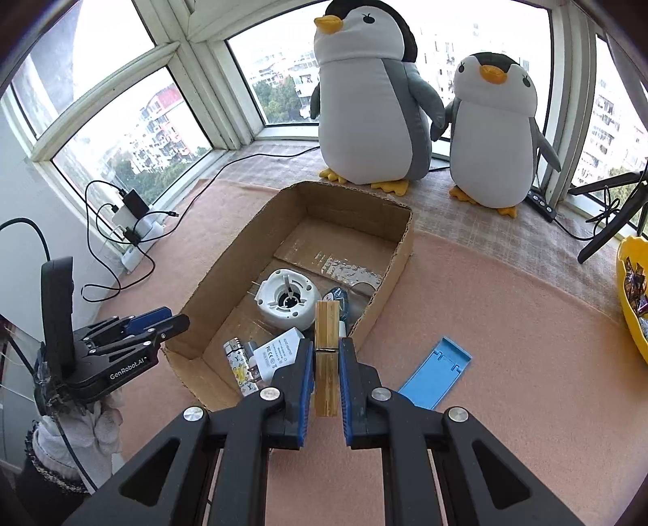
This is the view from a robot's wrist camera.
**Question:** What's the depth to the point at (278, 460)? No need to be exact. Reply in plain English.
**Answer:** As far as I can tell, the point at (278, 460) is 0.19 meters from the camera.

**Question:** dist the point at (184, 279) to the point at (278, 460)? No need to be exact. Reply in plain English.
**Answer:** Between the point at (184, 279) and the point at (278, 460), the distance is 0.30 meters.

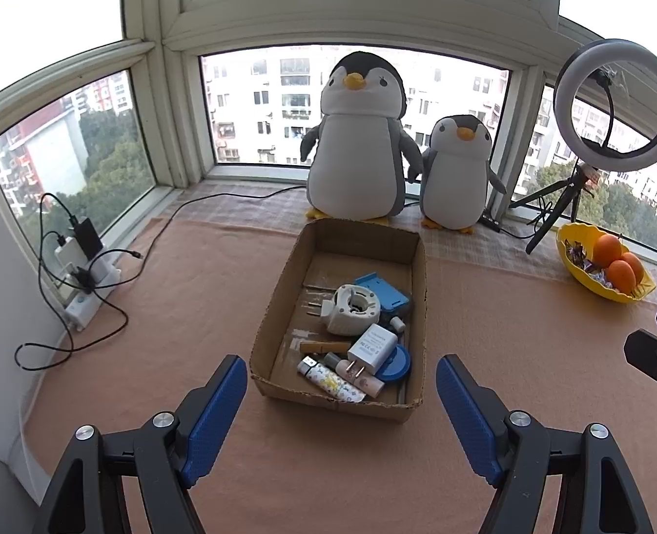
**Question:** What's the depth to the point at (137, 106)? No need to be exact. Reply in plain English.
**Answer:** As far as I can tell, the point at (137, 106) is 0.49 meters from the camera.

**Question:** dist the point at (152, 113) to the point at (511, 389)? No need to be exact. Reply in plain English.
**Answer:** Between the point at (152, 113) and the point at (511, 389), the distance is 0.81 meters.

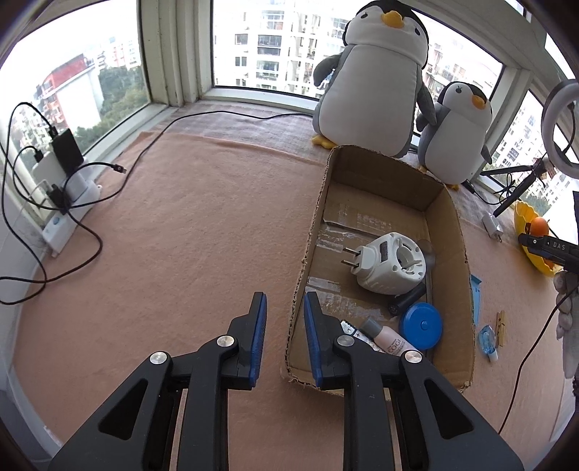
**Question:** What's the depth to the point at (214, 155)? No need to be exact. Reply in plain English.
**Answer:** As far as I can tell, the point at (214, 155) is 0.31 meters from the camera.

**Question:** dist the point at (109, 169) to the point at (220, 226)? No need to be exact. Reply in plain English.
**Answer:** Between the point at (109, 169) and the point at (220, 226), the distance is 0.27 meters.

